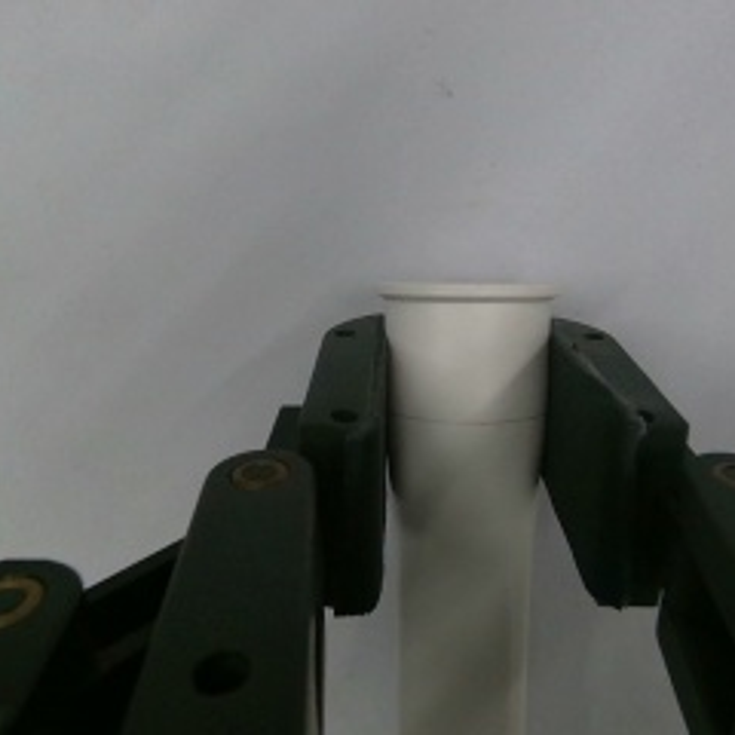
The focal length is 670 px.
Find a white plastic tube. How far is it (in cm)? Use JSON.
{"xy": [467, 329], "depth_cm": 8.9}
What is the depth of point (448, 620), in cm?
9.5
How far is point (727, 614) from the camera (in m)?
0.06
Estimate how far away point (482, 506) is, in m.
0.09
